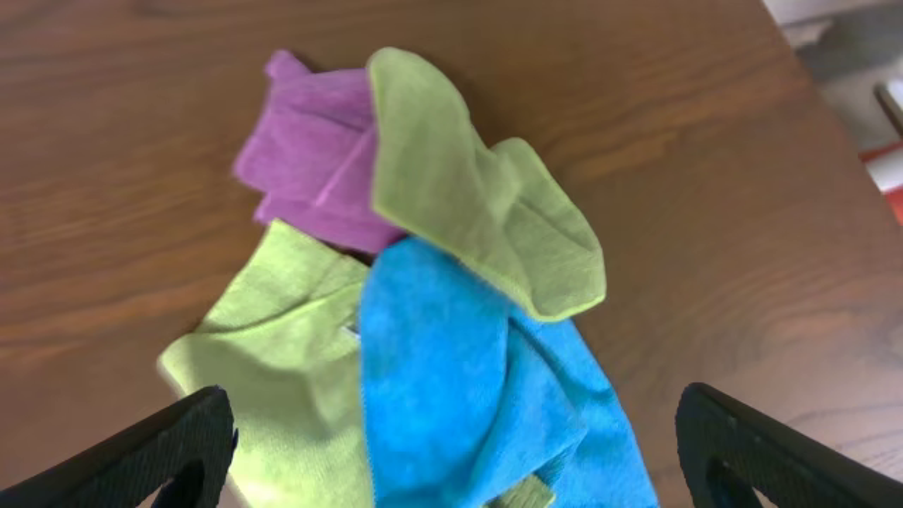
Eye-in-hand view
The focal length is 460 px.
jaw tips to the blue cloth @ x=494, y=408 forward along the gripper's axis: 13.1 centimeters
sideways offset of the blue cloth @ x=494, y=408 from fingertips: Right by 2.6 centimeters
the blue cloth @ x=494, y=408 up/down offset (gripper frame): Down by 12.1 centimeters
